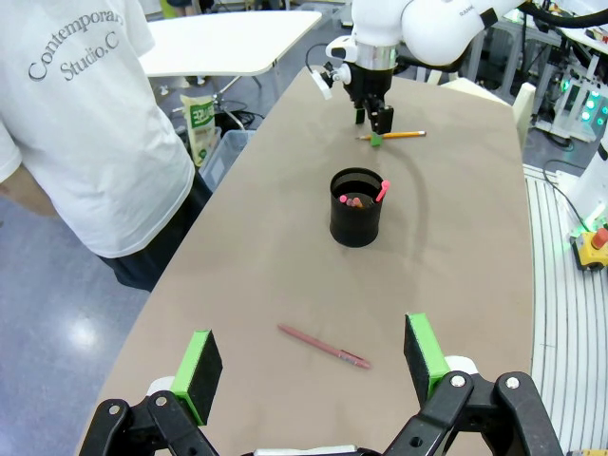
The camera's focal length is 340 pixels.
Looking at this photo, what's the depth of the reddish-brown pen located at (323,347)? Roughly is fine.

18 inches

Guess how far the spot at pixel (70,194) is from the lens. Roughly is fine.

21 inches

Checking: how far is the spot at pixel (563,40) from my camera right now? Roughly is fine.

64 inches

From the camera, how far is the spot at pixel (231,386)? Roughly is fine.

17 inches

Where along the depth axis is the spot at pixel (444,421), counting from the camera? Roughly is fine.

3 inches

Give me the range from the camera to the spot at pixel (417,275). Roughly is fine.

20 inches

